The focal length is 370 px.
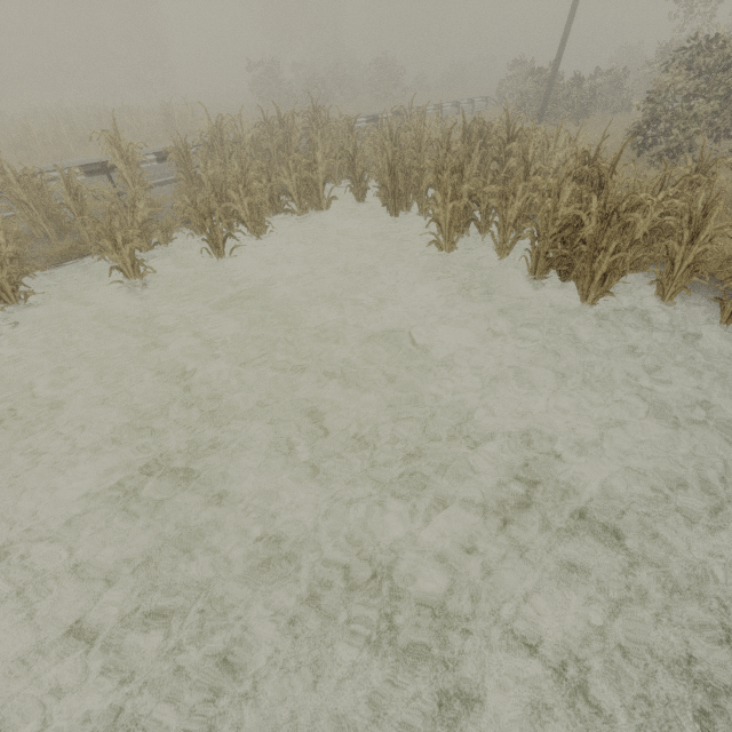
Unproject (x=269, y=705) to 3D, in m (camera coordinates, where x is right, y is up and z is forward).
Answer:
(-0.68, -2.38, 2.57)

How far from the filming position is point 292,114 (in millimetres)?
11430

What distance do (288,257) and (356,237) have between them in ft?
5.75

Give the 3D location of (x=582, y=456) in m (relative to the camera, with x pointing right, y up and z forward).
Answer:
(2.28, -0.96, 3.85)

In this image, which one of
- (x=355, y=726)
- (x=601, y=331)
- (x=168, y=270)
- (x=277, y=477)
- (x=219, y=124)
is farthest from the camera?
(x=219, y=124)

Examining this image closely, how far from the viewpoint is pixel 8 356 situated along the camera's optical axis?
601 centimetres

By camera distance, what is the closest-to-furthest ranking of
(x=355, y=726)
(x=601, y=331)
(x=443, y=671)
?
(x=355, y=726), (x=443, y=671), (x=601, y=331)

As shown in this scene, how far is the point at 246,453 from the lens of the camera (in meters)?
4.28

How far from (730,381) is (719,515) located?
76.7 inches

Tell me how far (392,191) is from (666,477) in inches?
301

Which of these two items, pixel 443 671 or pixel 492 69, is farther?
pixel 492 69

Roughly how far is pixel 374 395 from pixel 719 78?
12117 millimetres

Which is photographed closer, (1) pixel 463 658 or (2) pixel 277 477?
(1) pixel 463 658

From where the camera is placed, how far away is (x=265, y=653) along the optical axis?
2.79 metres

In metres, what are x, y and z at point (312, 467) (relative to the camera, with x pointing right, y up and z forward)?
(-0.59, -1.13, 4.09)

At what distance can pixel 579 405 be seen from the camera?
4.36 metres

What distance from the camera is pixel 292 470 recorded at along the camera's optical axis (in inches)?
160

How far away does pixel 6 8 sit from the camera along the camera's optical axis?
33.1m

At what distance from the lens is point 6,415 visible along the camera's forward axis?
4.93 metres

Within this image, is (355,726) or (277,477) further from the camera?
(277,477)

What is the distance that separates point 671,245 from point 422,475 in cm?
481

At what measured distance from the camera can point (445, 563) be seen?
10.6ft
